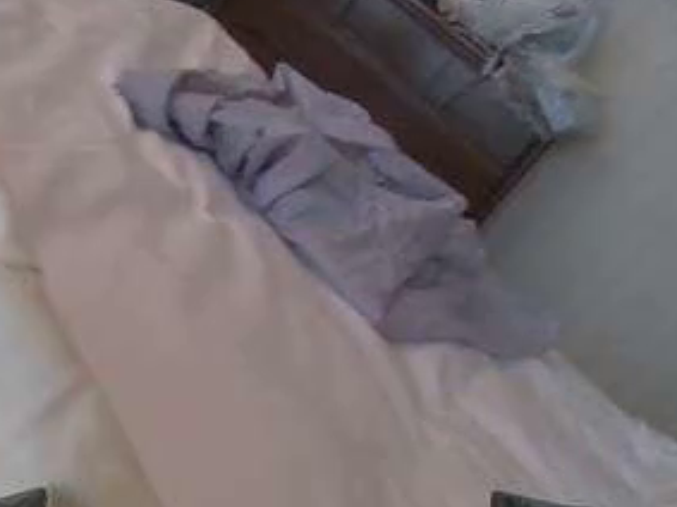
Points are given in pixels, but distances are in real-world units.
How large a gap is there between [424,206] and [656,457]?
21.96 inches

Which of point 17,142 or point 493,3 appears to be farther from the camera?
point 493,3

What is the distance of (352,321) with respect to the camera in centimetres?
89.2

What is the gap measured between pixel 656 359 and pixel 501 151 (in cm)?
93.6

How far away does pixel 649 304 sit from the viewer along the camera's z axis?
3187mm

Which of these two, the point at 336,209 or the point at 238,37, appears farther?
the point at 238,37

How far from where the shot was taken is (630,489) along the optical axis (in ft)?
3.72

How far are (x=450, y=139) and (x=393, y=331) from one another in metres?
1.97

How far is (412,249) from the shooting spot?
1044 millimetres

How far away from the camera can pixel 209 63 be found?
138.2 cm

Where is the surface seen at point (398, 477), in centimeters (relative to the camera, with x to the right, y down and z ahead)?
(4.1, 16.0, 67.5)

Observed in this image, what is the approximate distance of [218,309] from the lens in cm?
67.8

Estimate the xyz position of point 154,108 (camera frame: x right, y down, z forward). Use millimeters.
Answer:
(-187, -146, 941)

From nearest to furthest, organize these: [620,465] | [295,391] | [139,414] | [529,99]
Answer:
[139,414]
[295,391]
[620,465]
[529,99]

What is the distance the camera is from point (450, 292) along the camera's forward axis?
44.16 inches

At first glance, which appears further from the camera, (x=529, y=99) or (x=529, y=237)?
(x=529, y=237)

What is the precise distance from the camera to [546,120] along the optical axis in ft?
9.09

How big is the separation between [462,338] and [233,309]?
1.461 ft

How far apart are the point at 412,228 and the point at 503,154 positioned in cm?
183.3

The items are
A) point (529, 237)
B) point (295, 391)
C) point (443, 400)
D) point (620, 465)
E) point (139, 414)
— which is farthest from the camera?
point (529, 237)

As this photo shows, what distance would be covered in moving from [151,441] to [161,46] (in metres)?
0.86

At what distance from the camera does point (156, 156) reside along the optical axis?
0.89m

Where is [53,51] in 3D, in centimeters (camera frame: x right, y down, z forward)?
(-28.9, -20.5, 93.4)
